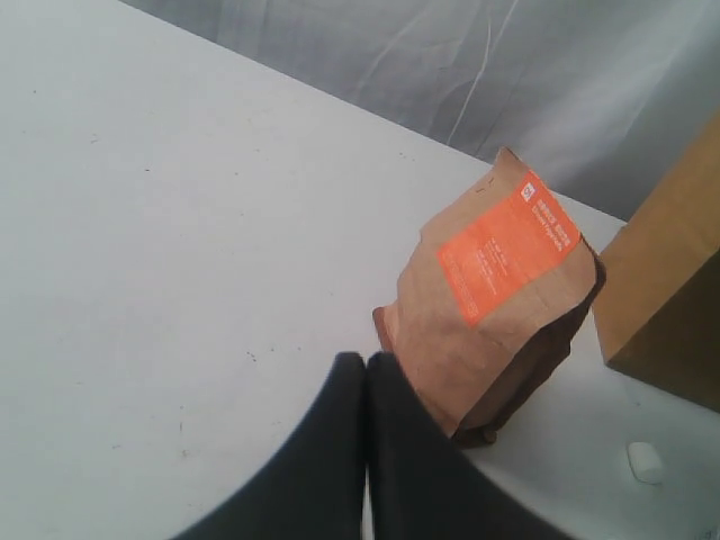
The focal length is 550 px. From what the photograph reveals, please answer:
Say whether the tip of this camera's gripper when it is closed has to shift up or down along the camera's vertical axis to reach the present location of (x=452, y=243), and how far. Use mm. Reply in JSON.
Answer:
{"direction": "up", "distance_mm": 33}

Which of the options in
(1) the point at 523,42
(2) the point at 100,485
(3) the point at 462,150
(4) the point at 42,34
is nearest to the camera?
(2) the point at 100,485

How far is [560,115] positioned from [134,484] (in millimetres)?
730

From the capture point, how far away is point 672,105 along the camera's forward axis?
74.5 cm

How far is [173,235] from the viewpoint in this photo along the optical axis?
439 millimetres

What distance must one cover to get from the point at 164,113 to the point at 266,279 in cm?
23.9

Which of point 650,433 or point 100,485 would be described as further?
point 650,433

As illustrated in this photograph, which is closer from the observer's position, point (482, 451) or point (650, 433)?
point (482, 451)

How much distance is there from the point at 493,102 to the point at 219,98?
0.41 metres

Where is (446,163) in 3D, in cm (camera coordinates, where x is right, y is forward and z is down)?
(11.5, 73.4, -10.7)

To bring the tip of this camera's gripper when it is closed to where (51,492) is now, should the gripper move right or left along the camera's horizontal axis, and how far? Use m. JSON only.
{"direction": "left", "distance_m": 0.154}

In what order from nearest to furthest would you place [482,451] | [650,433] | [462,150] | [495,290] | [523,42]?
[495,290], [482,451], [650,433], [523,42], [462,150]

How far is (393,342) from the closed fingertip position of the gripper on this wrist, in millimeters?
308

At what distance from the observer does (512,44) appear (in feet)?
2.52

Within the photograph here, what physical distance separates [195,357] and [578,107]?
659 mm

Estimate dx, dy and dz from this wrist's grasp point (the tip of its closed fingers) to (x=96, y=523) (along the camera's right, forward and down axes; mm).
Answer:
(-130, 154, 105)

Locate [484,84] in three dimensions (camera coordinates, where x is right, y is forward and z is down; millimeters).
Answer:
(181, 806, -231)

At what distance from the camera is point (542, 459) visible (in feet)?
1.35

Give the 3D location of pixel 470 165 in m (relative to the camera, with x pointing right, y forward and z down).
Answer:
(0.153, 0.758, -0.108)

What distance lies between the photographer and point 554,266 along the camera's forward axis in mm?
314

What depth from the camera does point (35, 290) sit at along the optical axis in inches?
14.07

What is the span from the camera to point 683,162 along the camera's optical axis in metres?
0.45

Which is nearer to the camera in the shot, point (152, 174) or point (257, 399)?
point (257, 399)

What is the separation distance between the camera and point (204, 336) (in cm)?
37.8

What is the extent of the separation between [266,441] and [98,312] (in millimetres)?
138

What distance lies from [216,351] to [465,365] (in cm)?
16.5

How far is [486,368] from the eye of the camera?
1.102 ft
